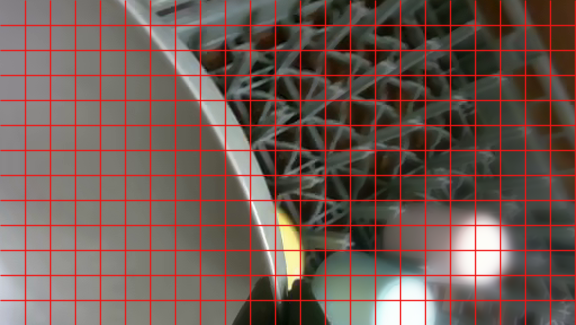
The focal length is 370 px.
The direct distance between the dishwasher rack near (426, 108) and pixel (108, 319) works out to 12.9 in.
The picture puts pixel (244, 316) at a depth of 2.8 in.
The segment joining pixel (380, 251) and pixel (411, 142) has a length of 4.9 in.
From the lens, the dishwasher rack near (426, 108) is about 14.5 in away.
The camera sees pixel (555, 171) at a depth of 15.2 in.
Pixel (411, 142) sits 15.8 in from the camera.
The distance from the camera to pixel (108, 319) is 5.9 in.
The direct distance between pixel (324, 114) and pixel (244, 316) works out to 12.3 in.
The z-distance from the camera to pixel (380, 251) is 13.9 in.
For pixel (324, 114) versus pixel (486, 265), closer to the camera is pixel (486, 265).
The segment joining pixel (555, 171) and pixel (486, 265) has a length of 6.9 in.
